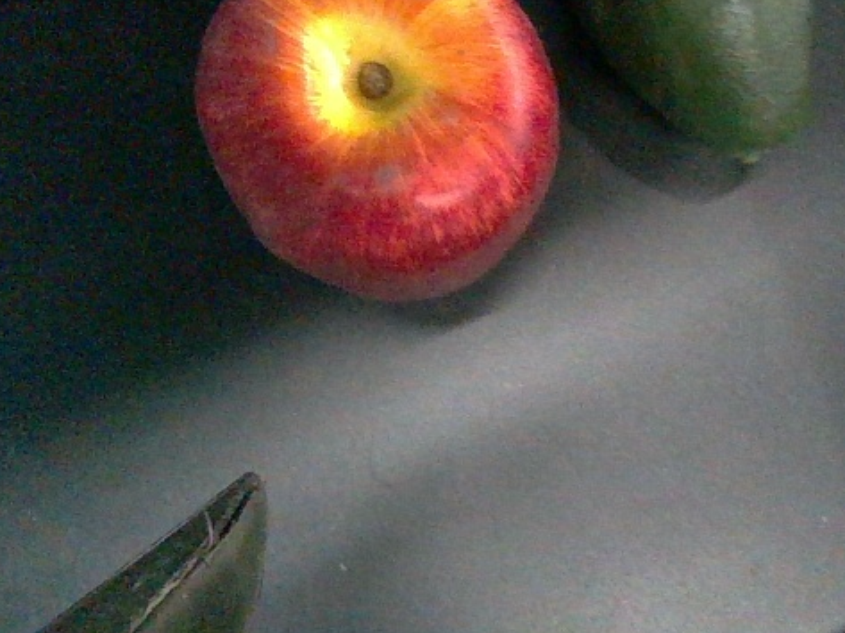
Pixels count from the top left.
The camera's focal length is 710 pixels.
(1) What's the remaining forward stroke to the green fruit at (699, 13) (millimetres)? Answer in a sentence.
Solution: In the gripper's forward direction, the gap from the tips to the green fruit at (699, 13) measures 98 mm.
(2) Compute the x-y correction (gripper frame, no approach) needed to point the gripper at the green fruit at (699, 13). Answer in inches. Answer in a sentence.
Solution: Aligning the claw with the green fruit at (699, 13) in the tool frame takes 1.4 in to the right and 2.2 in up.
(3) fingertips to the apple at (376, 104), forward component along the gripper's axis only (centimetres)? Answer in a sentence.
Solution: Measured along the approach axis, the fingertips are short of the apple at (376, 104) by 6.1 cm.
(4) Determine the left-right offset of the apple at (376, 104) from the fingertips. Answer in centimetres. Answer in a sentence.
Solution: The left/right gap between the gripper fingers and the apple at (376, 104) measures 3.1 cm to the left.
